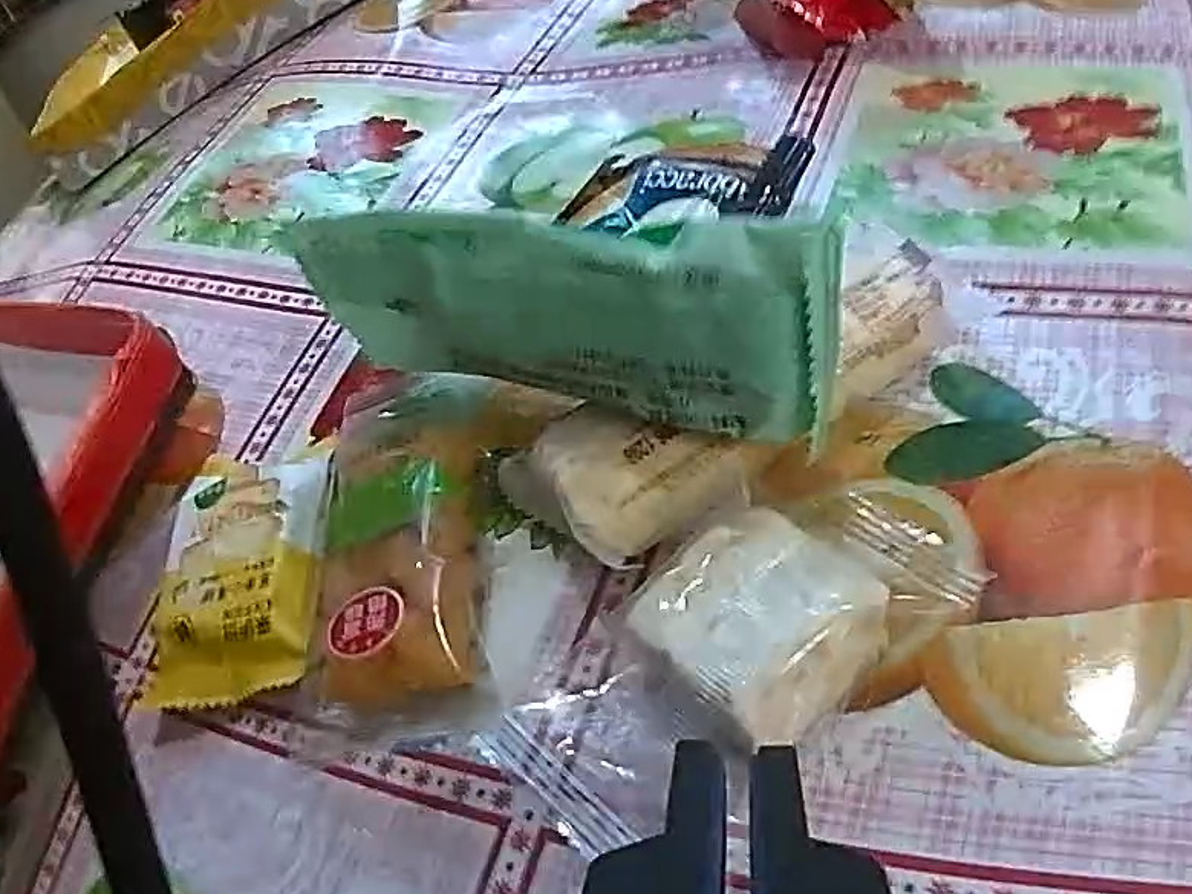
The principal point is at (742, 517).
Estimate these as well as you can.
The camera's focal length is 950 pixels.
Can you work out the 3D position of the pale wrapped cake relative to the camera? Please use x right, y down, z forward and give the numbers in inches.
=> [0.2, 0.6, 5.8]
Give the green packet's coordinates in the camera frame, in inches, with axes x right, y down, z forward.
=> [-1.1, -1.4, 6.3]
